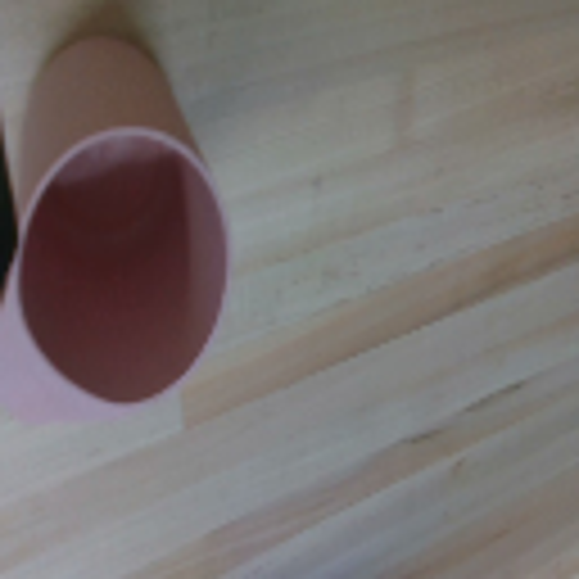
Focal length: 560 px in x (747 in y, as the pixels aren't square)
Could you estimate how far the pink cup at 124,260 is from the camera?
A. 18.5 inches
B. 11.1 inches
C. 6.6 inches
B. 11.1 inches

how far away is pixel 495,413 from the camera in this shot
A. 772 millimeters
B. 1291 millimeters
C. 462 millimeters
C. 462 millimeters

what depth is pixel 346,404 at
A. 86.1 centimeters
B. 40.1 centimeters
B. 40.1 centimeters

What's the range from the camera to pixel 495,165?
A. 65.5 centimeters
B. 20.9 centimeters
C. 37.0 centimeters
C. 37.0 centimeters

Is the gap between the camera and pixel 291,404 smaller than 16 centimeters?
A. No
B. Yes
A. No

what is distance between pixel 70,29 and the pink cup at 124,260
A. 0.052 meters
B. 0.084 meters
B. 0.084 meters

